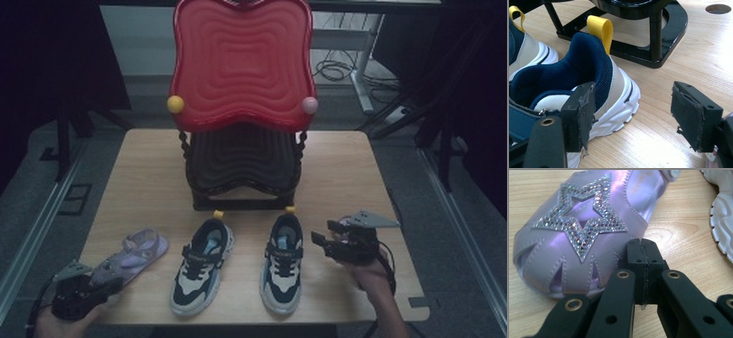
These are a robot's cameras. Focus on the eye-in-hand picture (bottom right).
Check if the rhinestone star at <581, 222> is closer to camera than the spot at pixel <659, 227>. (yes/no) yes
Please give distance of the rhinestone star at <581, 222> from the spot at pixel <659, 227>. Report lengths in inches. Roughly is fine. ~3 in
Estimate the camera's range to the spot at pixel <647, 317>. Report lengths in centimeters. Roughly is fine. ~12 cm
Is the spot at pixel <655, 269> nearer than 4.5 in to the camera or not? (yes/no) yes
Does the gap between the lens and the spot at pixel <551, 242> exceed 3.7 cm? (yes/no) yes
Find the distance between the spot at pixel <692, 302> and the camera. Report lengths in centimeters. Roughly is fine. ~6 cm
